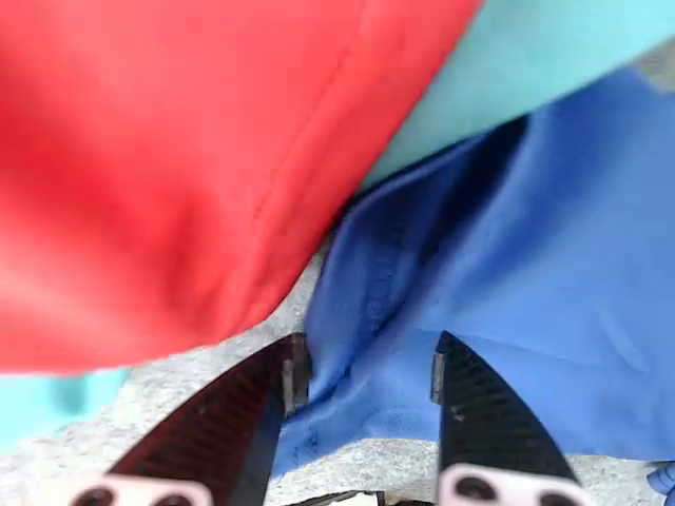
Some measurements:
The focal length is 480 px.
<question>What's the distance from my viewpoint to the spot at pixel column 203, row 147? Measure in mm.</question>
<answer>~71 millimetres</answer>
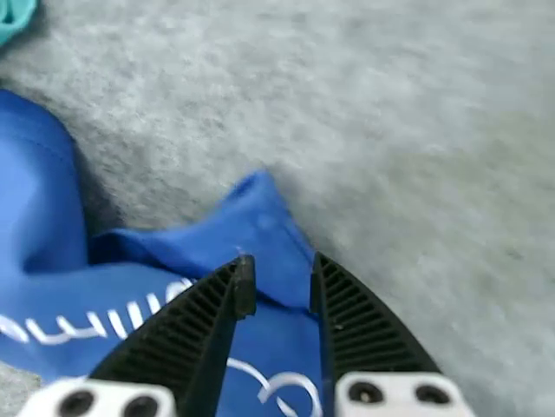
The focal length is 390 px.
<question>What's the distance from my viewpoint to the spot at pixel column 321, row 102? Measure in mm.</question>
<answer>~130 millimetres</answer>
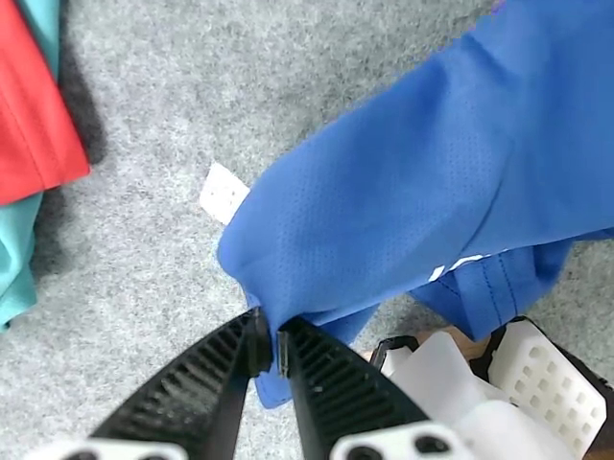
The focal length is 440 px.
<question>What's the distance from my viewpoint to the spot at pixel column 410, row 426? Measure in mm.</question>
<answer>~77 millimetres</answer>
